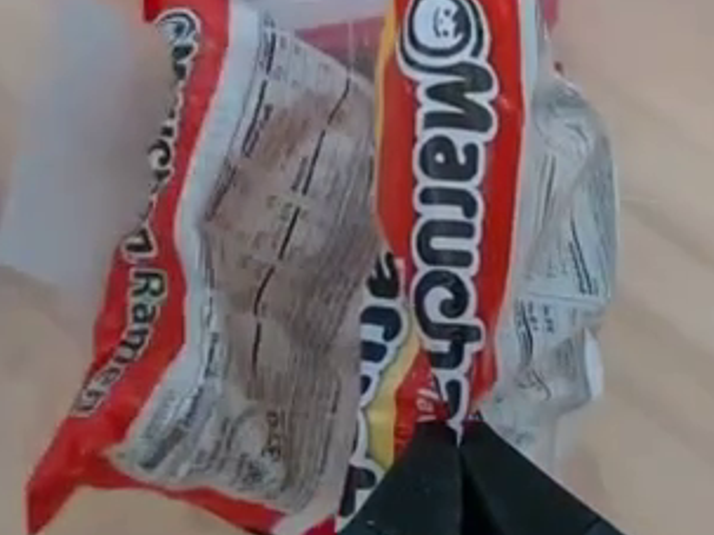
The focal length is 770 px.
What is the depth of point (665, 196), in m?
0.252
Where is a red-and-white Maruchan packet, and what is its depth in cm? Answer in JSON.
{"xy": [213, 413], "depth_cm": 16.5}
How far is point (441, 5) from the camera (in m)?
0.121
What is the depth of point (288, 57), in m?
0.187
